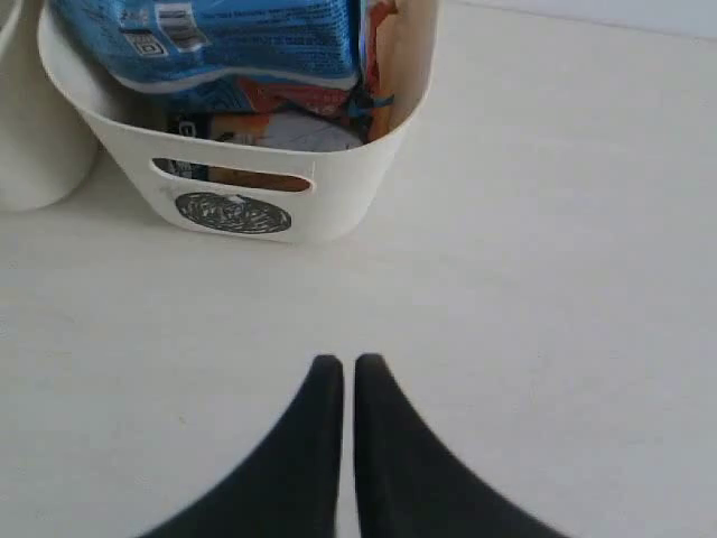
Input: Now determine: the spot at 114,401 or the spot at 704,121, which is farther from the camera?
(1) the spot at 114,401 (2) the spot at 704,121
Output: 2
Input: Compare the depth of the spot at 39,114 and the spot at 280,322. Which is farther?
(1) the spot at 39,114 (2) the spot at 280,322
Output: 2
Input: Need depth of the spot at 29,109 from the camera.
(1) 28.3 cm (2) 18.0 cm (3) 44.2 cm (4) 69.2 cm
Output: 1
Input: what is distance of the spot at 98,213 to the camera
(1) 25.0 cm (2) 11.7 cm (3) 36.6 cm (4) 17.1 cm
Output: 3
Input: What distance separates the spot at 523,502 from the camera?
(1) 33.1 cm (2) 59.9 cm
Output: 1
